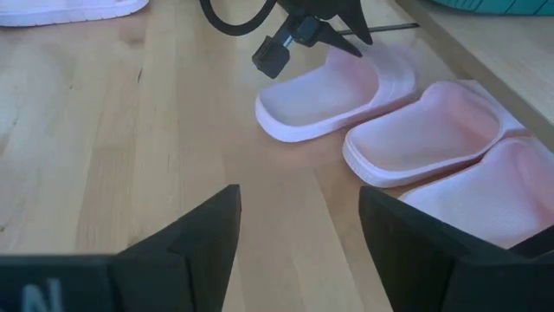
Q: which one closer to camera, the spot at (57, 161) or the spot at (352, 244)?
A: The spot at (352, 244).
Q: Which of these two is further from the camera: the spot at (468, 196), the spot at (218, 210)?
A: The spot at (468, 196).
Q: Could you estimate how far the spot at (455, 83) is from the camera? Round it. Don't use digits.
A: Thirty-two centimetres.
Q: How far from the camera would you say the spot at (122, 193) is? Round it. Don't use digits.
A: Twenty-nine centimetres.
